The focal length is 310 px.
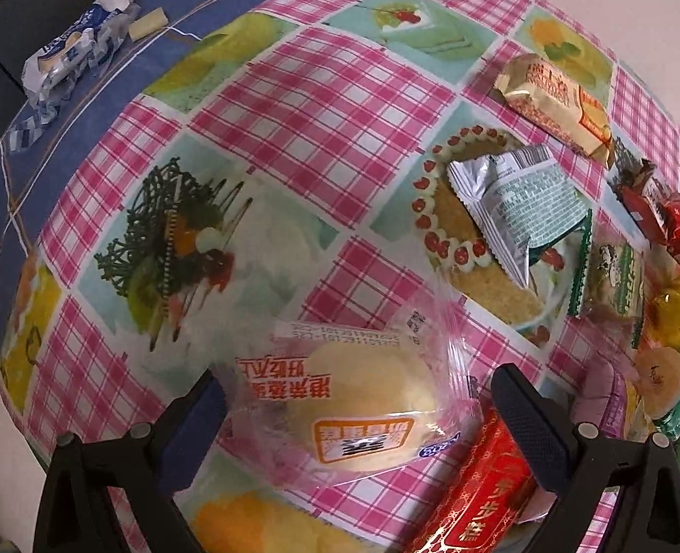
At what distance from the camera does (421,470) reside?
12.3 cm

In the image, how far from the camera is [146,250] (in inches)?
5.45

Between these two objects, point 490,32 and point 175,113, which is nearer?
point 175,113

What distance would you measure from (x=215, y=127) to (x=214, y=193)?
4.6 centimetres

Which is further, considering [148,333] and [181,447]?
[148,333]

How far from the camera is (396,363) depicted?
94mm

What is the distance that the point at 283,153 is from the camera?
0.150 metres

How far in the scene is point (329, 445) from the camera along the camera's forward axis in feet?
0.283

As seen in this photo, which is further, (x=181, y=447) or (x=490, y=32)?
(x=490, y=32)

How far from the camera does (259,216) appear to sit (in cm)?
14.4

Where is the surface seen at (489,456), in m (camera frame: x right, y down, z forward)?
(0.068, 0.085, 0.112)

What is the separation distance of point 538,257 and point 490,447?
3.73 inches

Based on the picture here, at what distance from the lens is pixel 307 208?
145 mm

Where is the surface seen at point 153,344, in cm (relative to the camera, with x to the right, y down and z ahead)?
(-9.3, 3.3, 13.0)

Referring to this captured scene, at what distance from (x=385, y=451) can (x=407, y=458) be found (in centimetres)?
1.4

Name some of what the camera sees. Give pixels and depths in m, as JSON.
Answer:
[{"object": "bun", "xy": [363, 410], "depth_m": 0.085}]

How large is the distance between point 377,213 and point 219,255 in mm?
79

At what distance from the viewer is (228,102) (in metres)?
0.157
